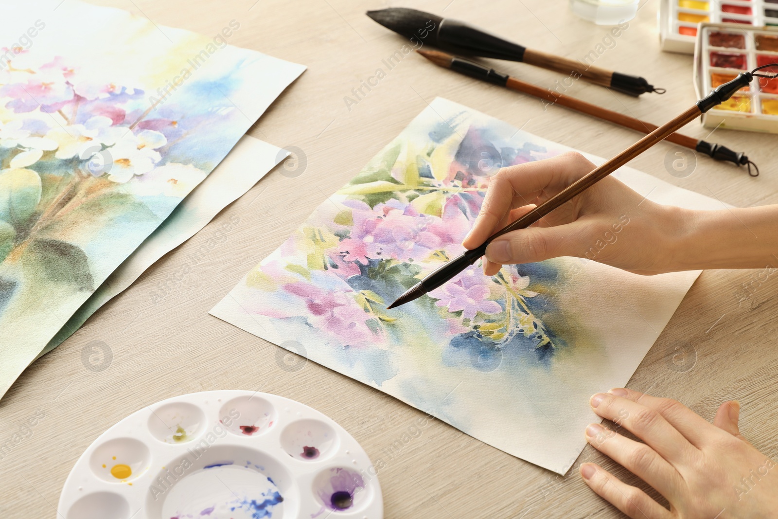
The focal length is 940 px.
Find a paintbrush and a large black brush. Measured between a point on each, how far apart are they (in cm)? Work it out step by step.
Paintbrush: at (582, 106), depth: about 64.1 cm
Large black brush: at (498, 46), depth: about 67.6 cm
Offset across the image: about 7.3 cm
Depth offset = 67.6 - 64.1 = 3.5 cm
Total distance = sqrt(offset across the image^2 + depth offset^2) = sqrt(7.3^2 + 3.5^2) = 8.1 cm
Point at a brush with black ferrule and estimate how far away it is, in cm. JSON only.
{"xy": [580, 184], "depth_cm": 49.5}
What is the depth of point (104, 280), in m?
0.522
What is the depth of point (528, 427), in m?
0.475
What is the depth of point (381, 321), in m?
0.513
